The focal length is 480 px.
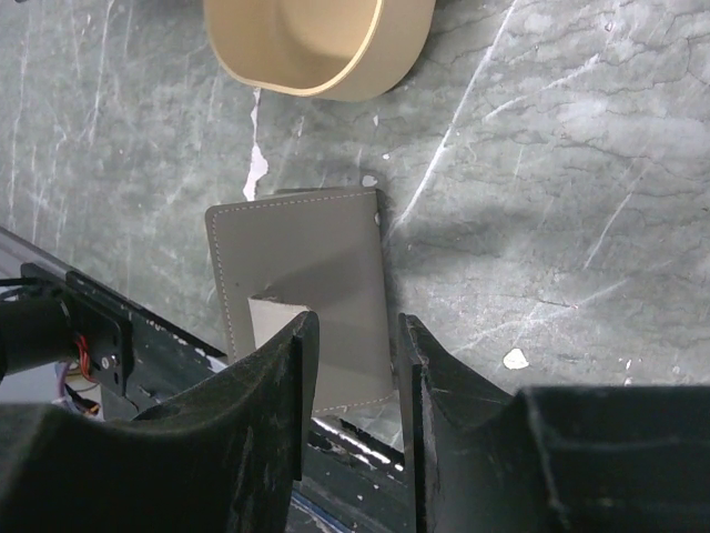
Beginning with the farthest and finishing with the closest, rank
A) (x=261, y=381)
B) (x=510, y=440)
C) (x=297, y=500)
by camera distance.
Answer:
(x=297, y=500) → (x=261, y=381) → (x=510, y=440)

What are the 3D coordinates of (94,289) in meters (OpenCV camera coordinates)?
(-0.229, 0.020, 0.434)

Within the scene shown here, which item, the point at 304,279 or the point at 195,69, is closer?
the point at 304,279

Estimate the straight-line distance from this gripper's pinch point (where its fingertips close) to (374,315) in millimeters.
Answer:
79

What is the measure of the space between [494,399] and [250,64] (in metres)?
0.201

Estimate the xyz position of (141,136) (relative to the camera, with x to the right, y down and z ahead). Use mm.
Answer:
(-153, -94, 351)

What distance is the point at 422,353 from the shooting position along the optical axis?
0.352 ft

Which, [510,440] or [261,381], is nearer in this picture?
[510,440]

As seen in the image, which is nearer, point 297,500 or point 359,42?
point 359,42

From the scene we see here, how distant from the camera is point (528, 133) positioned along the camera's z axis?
0.606ft

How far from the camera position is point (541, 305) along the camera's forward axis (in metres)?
0.192

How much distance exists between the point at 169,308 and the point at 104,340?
0.095 metres

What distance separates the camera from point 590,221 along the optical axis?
0.176 m

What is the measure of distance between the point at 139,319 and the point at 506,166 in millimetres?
321

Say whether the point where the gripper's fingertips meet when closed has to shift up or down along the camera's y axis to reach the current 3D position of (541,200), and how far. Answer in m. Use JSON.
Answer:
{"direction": "up", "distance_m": 0.044}

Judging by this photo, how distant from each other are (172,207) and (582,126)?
271 mm

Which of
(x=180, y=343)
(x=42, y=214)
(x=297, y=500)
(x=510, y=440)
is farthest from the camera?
(x=42, y=214)

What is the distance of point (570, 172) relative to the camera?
6.98 inches

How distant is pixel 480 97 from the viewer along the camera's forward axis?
19.4 centimetres

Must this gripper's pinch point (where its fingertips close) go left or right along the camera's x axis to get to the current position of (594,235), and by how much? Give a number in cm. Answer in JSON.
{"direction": "right", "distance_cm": 8.9}

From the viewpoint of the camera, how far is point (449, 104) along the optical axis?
0.203 m

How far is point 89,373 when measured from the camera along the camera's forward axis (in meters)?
0.446

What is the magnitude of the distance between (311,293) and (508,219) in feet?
0.304

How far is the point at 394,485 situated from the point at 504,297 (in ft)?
0.411

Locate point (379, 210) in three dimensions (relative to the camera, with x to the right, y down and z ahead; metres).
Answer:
(0.012, -0.027, 0.234)

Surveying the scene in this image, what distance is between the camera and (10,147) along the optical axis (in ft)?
1.645

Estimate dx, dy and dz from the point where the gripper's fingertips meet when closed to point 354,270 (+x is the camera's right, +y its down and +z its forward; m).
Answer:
(-0.001, -0.016, 0.073)
